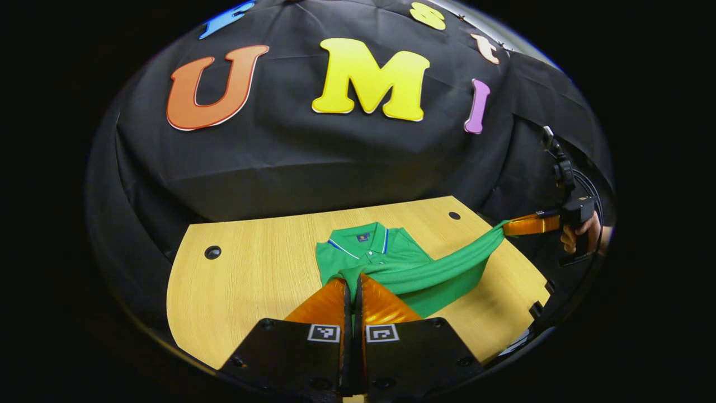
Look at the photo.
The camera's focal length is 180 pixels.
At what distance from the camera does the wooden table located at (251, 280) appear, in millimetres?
306
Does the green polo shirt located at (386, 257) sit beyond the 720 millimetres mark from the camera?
Nope.
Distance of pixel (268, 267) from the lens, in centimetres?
35.3
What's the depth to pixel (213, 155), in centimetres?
34.5
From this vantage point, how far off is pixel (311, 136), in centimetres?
42.9
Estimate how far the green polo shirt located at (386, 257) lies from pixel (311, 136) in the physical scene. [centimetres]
40.0
